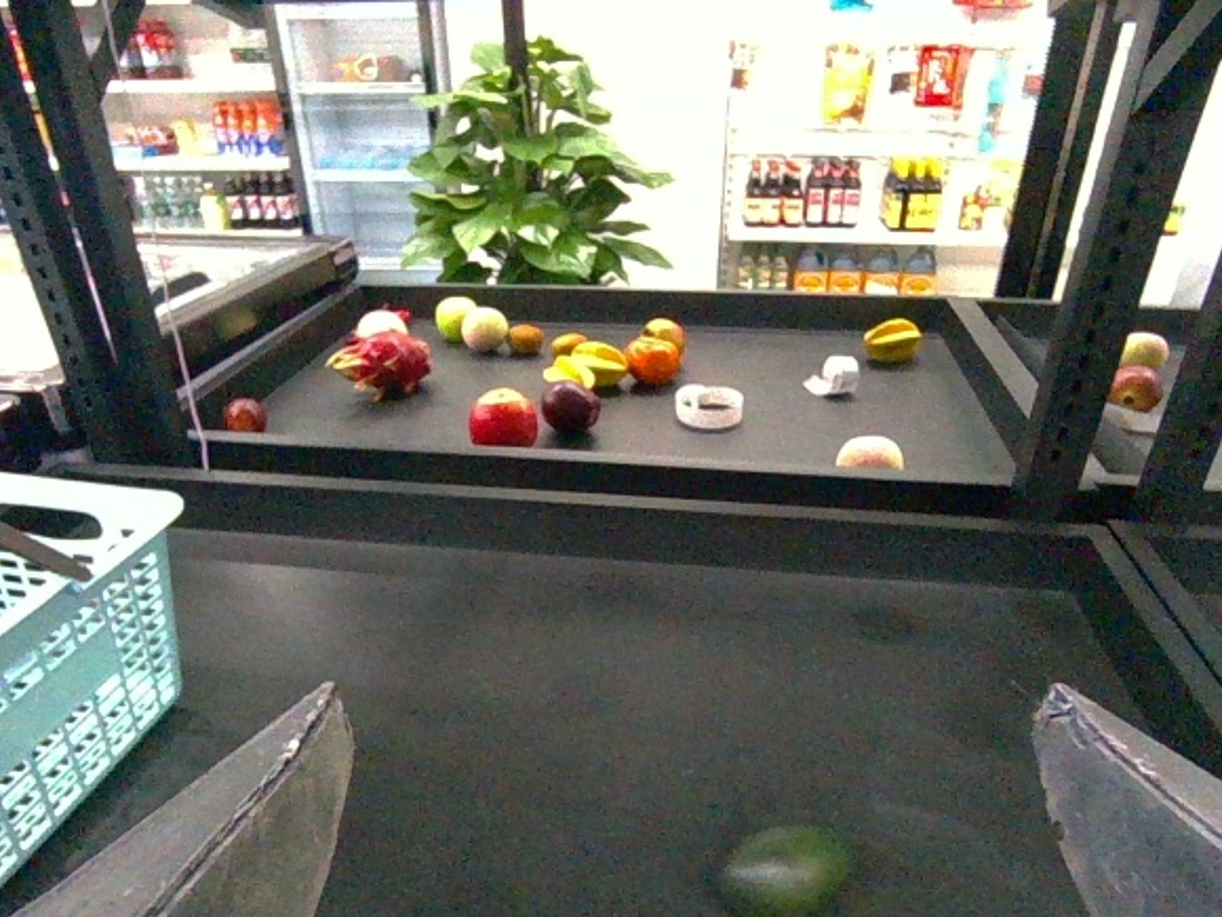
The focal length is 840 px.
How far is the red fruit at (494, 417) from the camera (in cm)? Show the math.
Real span: about 8.9 cm
Endpoints: (468, 417), (536, 417)
Span in the image = 536 - 468 = 68 px
Distance from the camera = focal length * real span / span in the image = 840 * 8.9 / 68 = 109.9 cm
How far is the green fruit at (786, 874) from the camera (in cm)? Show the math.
Real span: about 6.1 cm
Endpoints: (749, 837), (819, 908)
Span in the image = sqrt((819 - 749)^2 + (908 - 837)^2) = 100 px
Distance from the camera = focal length * real span / span in the image = 840 * 6.1 / 100 = 51.2 cm
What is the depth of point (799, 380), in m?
1.337
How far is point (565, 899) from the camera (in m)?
0.567
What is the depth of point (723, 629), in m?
0.810
